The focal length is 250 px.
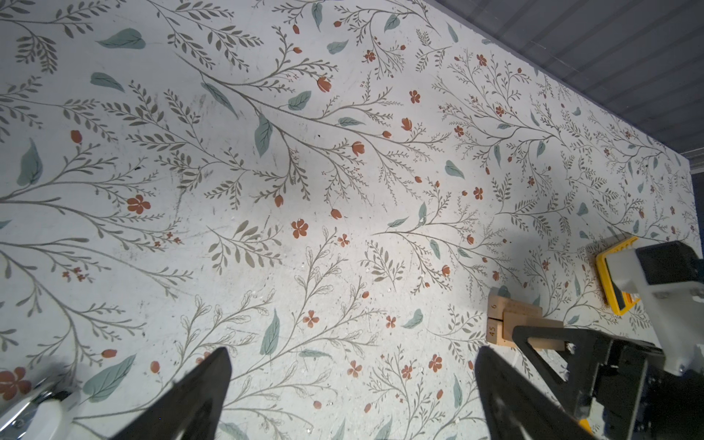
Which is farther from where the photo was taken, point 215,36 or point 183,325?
point 215,36

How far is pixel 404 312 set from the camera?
26.3cm

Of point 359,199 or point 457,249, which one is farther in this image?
point 457,249

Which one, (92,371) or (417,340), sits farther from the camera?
(417,340)

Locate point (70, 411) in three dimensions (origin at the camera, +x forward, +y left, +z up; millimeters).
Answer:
(164, 187, -119)

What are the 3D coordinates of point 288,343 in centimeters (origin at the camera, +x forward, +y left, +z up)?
(22.0, 5.7, -10.3)

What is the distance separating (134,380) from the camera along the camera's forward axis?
181 millimetres

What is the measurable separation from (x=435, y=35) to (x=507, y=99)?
0.14 m

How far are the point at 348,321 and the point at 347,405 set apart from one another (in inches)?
2.72

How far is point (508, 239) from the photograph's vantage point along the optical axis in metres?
0.33

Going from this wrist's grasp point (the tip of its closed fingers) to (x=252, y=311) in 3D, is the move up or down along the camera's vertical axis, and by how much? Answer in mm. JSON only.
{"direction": "down", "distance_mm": 23}

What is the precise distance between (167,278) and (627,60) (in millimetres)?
706

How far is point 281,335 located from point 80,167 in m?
0.20

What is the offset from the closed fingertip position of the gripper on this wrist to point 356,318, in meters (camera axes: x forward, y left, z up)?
(0.150, -0.005, -0.039)

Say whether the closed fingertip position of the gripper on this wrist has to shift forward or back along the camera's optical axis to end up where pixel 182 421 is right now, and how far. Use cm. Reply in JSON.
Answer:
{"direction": "back", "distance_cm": 2.5}

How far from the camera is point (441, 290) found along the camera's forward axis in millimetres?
283

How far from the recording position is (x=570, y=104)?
42.7 cm

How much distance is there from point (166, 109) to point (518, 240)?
1.386 feet

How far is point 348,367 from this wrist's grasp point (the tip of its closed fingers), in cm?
16.1

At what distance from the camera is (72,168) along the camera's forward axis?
0.612 feet

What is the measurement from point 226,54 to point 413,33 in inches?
9.28

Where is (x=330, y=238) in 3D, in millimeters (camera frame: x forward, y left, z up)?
(247, 22, -18)

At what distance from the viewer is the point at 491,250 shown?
12.53 inches

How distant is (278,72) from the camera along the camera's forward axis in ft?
0.83

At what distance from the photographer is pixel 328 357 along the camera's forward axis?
22.9 cm
